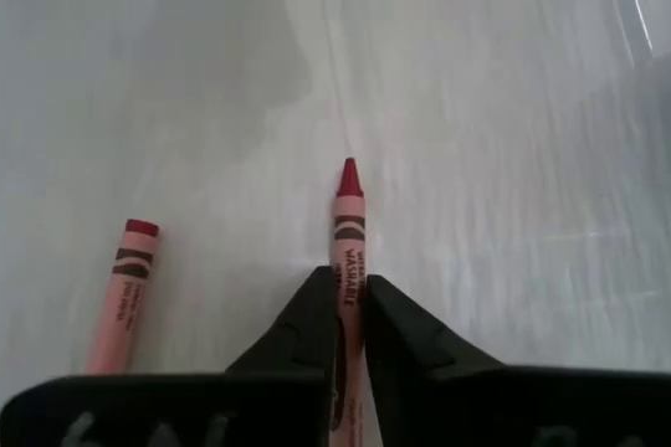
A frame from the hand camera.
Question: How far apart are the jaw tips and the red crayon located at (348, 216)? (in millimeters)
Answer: 21 millimeters

